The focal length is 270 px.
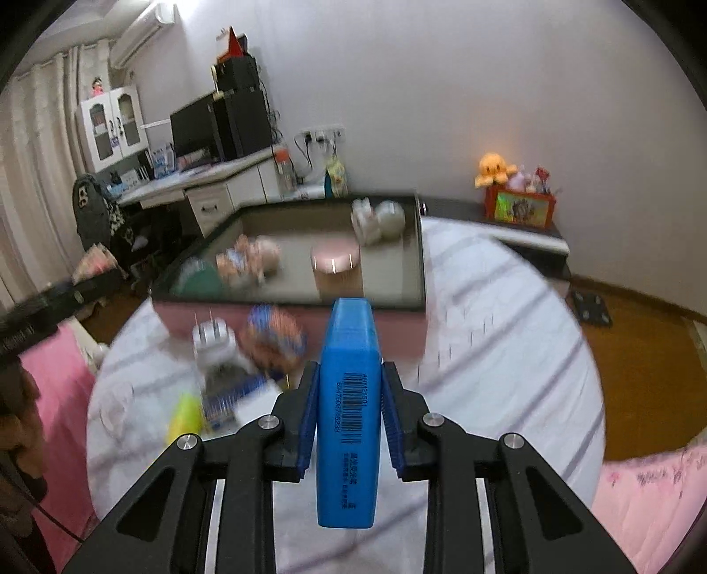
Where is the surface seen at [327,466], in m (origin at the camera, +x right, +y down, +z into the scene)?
(-0.007, 0.059, 0.084)

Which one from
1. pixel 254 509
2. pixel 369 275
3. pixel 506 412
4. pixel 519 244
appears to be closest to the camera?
pixel 254 509

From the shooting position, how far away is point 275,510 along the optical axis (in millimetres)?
131

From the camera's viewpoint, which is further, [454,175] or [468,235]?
[454,175]

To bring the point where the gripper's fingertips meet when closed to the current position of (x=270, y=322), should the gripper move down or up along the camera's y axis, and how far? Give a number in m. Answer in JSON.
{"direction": "up", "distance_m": 0.022}

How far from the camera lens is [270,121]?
126.9 centimetres

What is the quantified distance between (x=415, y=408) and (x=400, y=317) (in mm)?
113

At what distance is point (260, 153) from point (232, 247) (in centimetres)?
109.1

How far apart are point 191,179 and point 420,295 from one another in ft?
4.347

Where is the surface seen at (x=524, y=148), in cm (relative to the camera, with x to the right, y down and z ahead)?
(83.7, -73.5, 93.6)

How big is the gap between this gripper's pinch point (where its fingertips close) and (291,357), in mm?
87

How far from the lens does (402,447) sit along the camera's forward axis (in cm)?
6.7

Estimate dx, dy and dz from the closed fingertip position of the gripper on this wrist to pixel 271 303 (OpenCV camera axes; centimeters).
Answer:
(-6.0, -3.6, 7.6)

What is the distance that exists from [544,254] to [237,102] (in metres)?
1.563

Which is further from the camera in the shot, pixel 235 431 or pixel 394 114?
pixel 394 114

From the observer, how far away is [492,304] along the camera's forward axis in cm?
24.6

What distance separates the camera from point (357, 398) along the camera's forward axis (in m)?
0.092

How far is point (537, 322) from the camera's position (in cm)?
21.9

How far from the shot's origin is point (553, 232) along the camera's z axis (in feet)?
3.070

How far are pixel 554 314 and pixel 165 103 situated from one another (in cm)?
250.4

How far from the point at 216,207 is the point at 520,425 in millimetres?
1345

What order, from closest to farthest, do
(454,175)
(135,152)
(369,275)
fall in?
(369,275), (454,175), (135,152)

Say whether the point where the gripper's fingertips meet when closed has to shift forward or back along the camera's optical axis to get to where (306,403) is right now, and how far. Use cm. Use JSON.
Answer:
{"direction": "back", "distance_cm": 4.6}

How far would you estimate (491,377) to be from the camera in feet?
0.615

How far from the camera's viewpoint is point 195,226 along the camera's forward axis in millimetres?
2029

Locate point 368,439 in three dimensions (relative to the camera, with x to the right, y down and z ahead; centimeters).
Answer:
(0.7, 4.8, 8.7)

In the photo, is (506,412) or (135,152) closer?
(506,412)
